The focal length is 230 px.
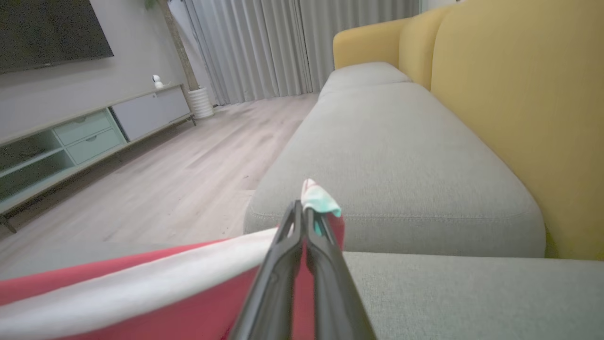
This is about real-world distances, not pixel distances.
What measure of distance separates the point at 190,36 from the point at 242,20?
76.8 cm

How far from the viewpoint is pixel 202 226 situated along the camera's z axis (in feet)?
3.40

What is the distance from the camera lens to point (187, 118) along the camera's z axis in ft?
9.45

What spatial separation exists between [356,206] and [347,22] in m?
3.23

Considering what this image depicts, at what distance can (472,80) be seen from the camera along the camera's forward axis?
2.268 feet

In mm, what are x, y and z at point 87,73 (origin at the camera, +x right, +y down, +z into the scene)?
(-1887, -1014, 1955)

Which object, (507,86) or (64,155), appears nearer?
(507,86)

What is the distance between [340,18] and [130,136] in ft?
8.84

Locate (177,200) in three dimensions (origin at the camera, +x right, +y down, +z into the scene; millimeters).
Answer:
(-694, 63, 1284)

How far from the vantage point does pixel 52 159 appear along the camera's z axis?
1.62 meters

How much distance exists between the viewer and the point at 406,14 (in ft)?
8.78

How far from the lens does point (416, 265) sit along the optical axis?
27.4 centimetres

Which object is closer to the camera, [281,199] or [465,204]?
[465,204]

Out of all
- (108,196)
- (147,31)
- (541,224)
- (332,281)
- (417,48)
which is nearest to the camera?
(332,281)

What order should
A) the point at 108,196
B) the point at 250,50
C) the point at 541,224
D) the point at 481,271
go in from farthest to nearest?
the point at 250,50 > the point at 108,196 > the point at 541,224 > the point at 481,271

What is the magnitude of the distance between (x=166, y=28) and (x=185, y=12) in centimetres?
51.8

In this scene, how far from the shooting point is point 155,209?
1.25 m

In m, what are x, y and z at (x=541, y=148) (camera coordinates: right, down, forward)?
(0.438, -0.073, 0.406)

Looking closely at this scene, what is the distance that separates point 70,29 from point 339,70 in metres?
2.24

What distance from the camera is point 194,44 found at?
10.580ft

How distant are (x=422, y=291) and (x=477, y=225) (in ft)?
0.66

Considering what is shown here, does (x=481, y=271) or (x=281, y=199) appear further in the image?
(x=281, y=199)

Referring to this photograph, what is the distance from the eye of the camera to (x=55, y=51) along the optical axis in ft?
5.42
